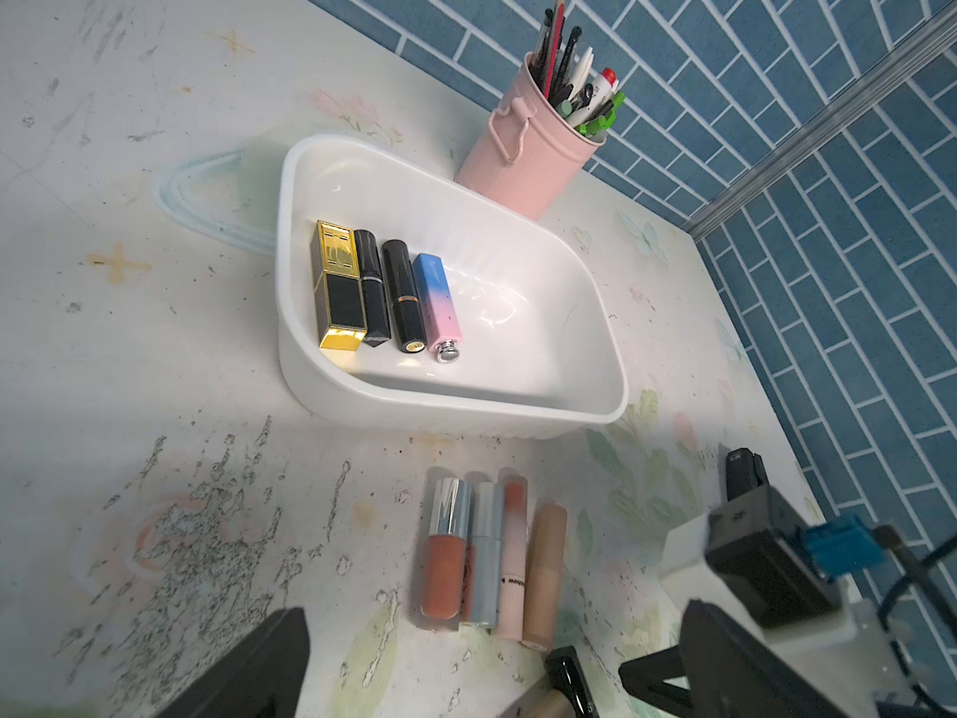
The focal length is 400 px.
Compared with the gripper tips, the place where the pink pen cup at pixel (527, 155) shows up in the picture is higher.
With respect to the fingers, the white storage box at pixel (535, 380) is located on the right.
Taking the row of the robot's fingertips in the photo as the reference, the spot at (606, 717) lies below it.
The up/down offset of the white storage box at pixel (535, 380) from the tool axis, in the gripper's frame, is 6.7 cm down.
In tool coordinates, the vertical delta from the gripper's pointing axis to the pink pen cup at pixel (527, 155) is 9.6 cm up.
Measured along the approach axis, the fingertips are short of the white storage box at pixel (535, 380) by 25.0 cm.
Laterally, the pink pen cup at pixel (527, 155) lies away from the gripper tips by 3.0 cm right.
